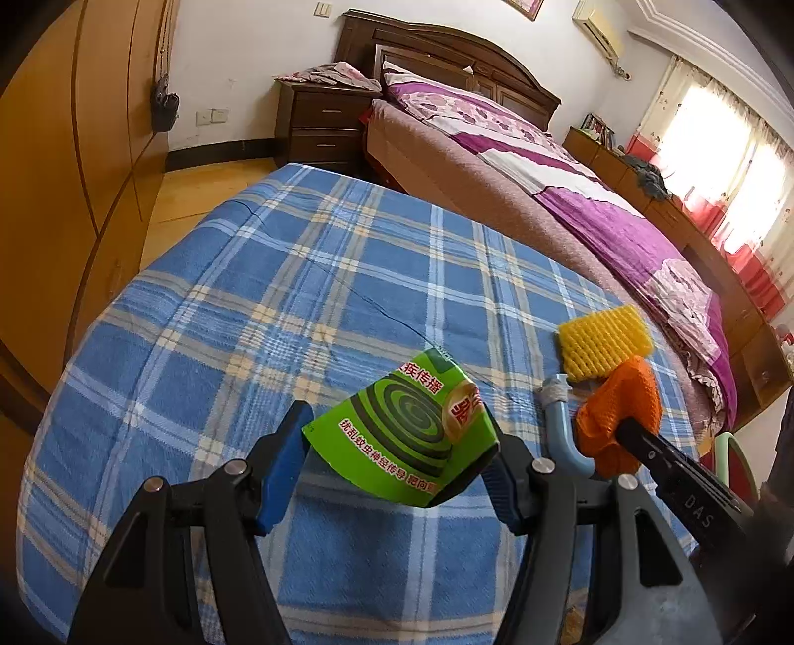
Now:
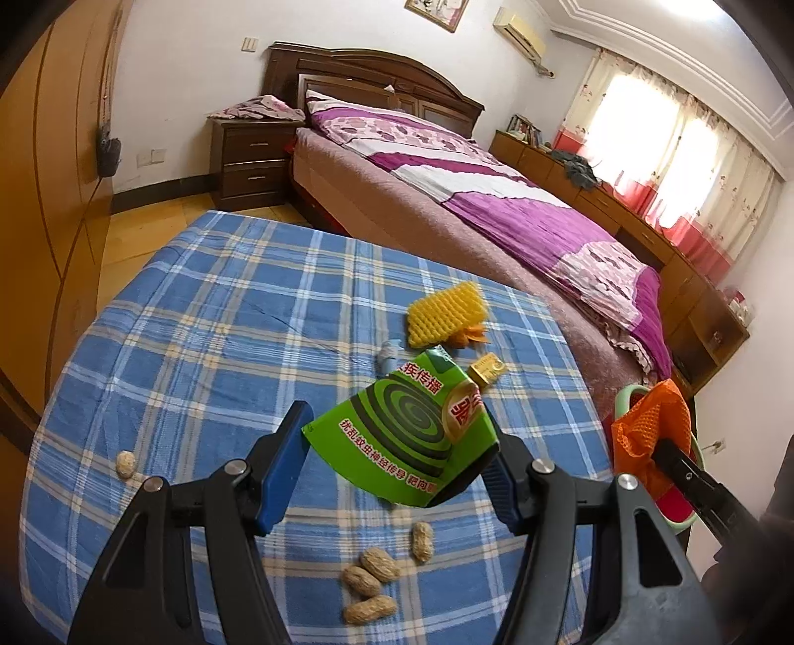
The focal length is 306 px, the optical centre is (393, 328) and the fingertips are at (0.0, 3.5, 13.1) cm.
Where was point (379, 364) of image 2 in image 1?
[542, 406]
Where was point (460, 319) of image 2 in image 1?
[626, 352]
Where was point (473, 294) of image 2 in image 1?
[637, 322]
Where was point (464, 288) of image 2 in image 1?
[626, 311]
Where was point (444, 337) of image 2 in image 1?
[607, 372]
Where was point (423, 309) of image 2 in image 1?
[581, 333]
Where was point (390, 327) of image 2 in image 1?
[543, 351]
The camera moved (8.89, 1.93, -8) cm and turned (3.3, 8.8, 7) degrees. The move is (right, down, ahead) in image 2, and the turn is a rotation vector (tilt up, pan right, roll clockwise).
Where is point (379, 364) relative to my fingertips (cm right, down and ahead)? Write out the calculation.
Same point in image 1: (542, 406)
Lens distortion: too large to triangulate
Depth ~ 27.4 cm
Right of the camera = (x - centre x) * depth / focal length = (379 - 393) * 27.4 / 306 = -1.3 cm
Down from the camera = (y - centre y) * depth / focal length = (364 - 328) * 27.4 / 306 = 3.2 cm
From the fingertips = (right, down, depth) - fingertips = (-1.3, 3.2, 27.4) - (0.0, 3.5, 13.1) = (-1.3, -0.3, 14.3) cm
Between the fingers? no
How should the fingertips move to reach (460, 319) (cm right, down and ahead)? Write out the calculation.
Same point in image 1: (626, 352)
Lens distortion: too large to triangulate
Depth ~ 29.3 cm
Right of the camera = (x - centre x) * depth / focal length = (460 - 393) * 29.3 / 306 = 6.4 cm
Down from the camera = (y - centre y) * depth / focal length = (319 - 328) * 29.3 / 306 = -0.9 cm
From the fingertips = (right, down, depth) - fingertips = (6.4, -0.9, 29.3) - (0.0, 3.5, 13.1) = (6.4, -4.4, 16.2) cm
Between the fingers? no
